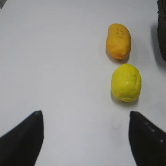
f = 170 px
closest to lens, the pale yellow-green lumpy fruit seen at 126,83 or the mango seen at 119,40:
the pale yellow-green lumpy fruit
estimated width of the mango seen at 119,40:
6.6 centimeters
